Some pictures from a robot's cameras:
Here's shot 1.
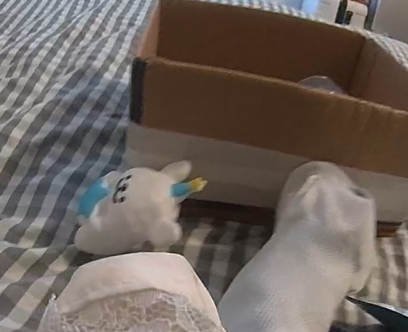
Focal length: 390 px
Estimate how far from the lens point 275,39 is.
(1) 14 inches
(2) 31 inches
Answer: 1
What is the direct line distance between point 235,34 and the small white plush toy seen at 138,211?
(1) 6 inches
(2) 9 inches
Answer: 2
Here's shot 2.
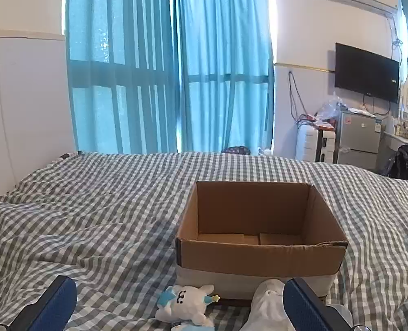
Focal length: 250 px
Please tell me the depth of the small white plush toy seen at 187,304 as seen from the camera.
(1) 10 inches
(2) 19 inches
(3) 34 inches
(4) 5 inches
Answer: 1
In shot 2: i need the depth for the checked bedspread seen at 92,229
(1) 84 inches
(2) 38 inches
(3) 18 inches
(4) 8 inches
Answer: 3
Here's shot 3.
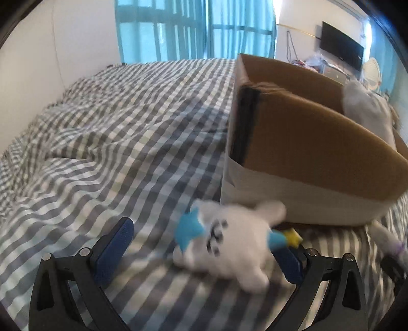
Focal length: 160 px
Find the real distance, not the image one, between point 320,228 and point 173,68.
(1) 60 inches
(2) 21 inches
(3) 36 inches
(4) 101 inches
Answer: 2
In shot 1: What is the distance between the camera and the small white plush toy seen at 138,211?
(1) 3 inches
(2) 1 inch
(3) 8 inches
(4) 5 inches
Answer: 3
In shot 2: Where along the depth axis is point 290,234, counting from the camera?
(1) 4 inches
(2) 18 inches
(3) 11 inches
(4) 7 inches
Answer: 2
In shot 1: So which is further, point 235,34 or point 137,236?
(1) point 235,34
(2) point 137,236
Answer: 1
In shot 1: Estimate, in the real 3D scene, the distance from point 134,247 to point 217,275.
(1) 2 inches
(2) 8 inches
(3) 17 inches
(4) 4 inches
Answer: 1
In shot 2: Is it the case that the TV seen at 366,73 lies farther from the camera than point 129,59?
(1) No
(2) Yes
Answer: 2
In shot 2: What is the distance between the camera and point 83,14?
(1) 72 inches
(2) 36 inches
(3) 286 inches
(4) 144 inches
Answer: 2
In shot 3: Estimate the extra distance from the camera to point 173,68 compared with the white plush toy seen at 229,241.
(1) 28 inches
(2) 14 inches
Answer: 2
